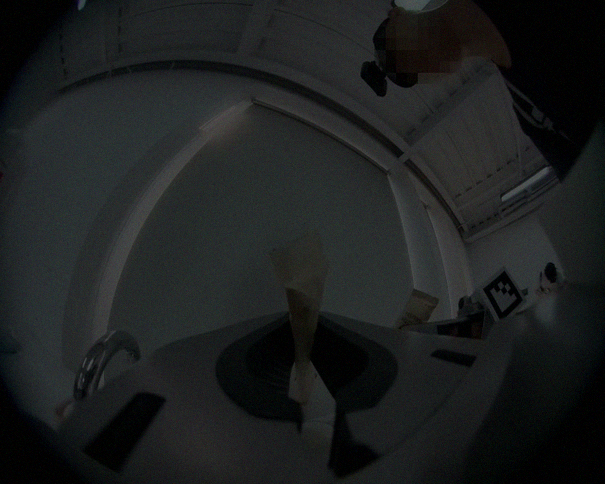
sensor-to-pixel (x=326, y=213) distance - 73.8 centimeters
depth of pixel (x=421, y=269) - 95.1 centimeters
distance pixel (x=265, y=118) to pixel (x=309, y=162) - 54.0 centimeters
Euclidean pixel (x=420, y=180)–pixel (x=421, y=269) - 147.6 centimeters
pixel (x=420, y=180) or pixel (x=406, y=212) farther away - pixel (x=420, y=180)
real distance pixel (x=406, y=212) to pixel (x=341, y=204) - 86.6 centimeters
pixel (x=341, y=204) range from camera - 83.3 centimeters
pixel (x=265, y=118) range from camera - 87.5 centimeters
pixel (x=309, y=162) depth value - 86.5 centimeters
